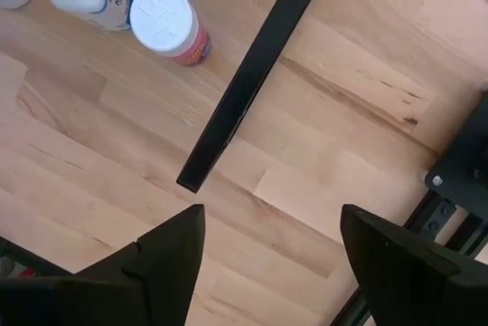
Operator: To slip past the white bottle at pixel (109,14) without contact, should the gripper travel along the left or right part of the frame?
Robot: right
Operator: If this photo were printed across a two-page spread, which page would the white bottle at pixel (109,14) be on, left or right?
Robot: left
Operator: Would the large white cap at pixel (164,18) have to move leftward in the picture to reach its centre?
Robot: no
